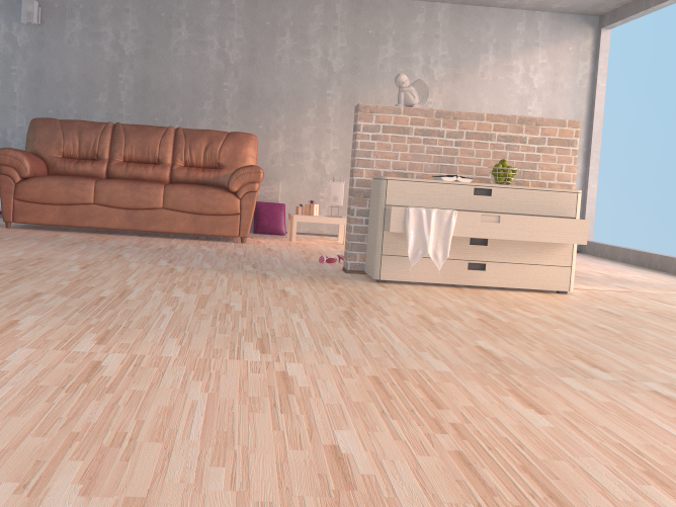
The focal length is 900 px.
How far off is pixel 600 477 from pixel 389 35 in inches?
306

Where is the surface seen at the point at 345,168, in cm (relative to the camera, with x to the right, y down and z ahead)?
(8, -88, 922)

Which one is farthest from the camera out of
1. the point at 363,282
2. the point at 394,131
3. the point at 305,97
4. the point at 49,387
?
the point at 305,97

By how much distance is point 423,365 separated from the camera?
2.86 m

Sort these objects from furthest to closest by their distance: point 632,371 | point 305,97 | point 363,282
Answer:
1. point 305,97
2. point 363,282
3. point 632,371

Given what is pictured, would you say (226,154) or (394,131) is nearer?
(394,131)

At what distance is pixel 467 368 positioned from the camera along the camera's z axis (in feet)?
9.40

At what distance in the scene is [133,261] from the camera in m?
5.36

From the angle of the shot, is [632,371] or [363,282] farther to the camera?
[363,282]

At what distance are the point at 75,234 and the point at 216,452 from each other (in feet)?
18.6

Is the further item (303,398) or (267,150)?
(267,150)

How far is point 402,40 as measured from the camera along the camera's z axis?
30.1 feet

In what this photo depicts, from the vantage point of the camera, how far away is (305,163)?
9166 millimetres

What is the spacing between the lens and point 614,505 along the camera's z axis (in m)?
1.69

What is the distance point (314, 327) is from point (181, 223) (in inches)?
163

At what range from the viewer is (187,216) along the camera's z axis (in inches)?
290

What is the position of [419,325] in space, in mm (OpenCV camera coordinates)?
(333, 293, 3694)

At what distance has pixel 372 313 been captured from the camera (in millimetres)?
3943

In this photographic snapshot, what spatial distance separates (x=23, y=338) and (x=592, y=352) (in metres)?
2.00

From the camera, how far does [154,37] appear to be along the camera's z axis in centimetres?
890

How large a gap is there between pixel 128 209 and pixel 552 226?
12.2 ft

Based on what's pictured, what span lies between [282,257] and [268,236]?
2.22 m

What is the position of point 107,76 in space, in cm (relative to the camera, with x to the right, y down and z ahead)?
(-231, -178, 889)
